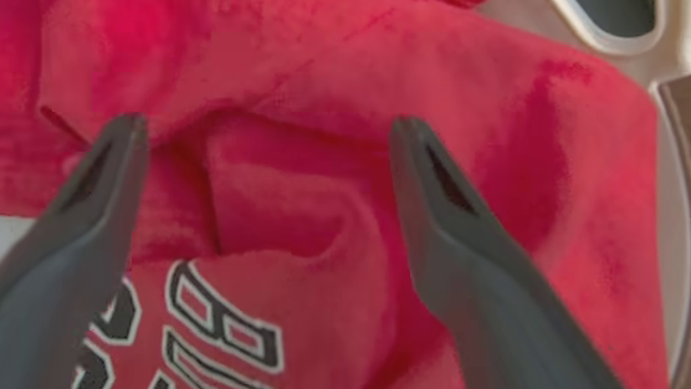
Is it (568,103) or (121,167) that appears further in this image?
(568,103)

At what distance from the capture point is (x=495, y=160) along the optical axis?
122 mm

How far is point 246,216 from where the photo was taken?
0.366 ft

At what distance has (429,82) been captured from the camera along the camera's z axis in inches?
4.52

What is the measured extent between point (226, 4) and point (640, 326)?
0.107 meters

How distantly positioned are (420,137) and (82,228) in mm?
52

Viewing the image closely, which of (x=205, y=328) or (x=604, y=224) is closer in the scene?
(x=205, y=328)

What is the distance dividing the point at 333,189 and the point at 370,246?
0.011m

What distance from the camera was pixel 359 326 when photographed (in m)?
0.105

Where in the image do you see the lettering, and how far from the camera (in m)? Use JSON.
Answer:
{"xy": [185, 384], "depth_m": 0.112}

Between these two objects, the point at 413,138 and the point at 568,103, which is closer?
the point at 413,138

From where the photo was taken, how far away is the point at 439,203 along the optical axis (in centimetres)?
8.8

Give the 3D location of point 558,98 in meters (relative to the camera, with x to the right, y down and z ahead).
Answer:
(0.040, -0.019, 0.121)

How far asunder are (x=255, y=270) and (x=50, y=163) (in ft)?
0.280

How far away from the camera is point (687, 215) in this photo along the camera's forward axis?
0.164 metres

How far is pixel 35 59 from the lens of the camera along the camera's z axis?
0.146m

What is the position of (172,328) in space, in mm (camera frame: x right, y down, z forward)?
(-31, 24, 112)

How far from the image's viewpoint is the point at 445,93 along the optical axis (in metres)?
0.116
